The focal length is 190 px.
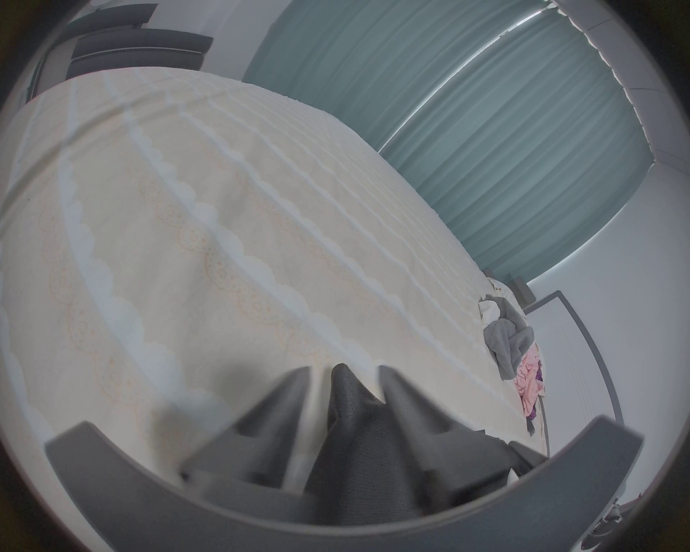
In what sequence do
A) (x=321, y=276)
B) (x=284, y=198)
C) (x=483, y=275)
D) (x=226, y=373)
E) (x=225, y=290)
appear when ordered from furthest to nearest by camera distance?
(x=483, y=275), (x=284, y=198), (x=321, y=276), (x=225, y=290), (x=226, y=373)

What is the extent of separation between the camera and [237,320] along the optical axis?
0.090 meters

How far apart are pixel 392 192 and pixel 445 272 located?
0.878ft

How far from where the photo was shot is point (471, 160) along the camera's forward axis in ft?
3.397

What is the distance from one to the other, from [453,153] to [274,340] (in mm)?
1561

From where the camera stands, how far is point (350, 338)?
0.131 m

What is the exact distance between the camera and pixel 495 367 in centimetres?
31.1

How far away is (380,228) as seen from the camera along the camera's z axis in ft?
0.899

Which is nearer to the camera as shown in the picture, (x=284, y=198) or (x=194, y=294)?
(x=194, y=294)

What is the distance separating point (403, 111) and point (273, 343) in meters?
1.604

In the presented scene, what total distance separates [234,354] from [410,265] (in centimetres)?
25.3

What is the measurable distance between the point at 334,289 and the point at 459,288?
0.382 metres

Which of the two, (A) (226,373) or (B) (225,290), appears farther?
(B) (225,290)

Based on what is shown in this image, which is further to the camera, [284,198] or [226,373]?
[284,198]

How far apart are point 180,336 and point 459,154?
1601 mm

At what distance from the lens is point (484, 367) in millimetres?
271

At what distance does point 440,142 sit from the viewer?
105.6 cm

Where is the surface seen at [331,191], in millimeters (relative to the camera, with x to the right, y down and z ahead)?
(-18, -115, 240)

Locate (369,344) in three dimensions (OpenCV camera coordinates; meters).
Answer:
(0.020, 0.052, 0.139)

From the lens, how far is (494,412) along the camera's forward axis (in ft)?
0.706

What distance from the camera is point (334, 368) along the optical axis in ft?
0.324

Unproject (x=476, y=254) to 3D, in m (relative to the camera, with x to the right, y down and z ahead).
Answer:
(1.138, -0.192, 1.403)

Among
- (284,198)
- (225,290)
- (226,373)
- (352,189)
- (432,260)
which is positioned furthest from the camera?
(432,260)
